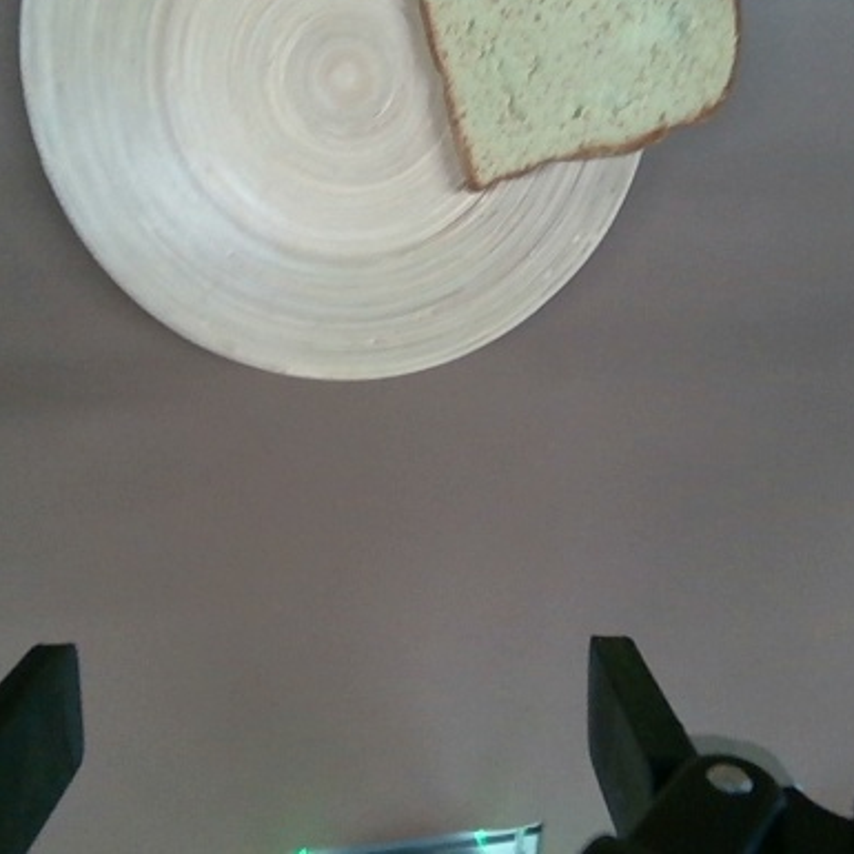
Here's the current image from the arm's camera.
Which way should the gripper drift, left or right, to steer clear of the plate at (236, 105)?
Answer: right
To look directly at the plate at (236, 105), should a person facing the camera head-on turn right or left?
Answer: right
